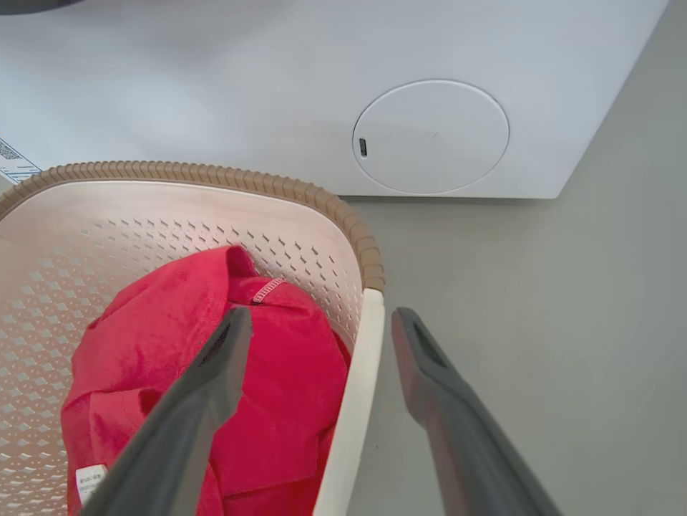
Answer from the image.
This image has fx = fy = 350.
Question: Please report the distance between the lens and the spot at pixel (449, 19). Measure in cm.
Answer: Roughly 24.3 cm.

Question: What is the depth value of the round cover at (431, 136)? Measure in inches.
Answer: Its depth is about 13.0 in.

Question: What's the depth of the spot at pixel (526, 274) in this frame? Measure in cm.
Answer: Close to 38.9 cm.

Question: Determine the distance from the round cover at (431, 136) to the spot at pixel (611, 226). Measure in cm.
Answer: roughly 23.7 cm

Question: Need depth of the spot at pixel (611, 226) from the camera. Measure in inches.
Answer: It's about 15.8 in away.

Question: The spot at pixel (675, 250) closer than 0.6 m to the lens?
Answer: yes

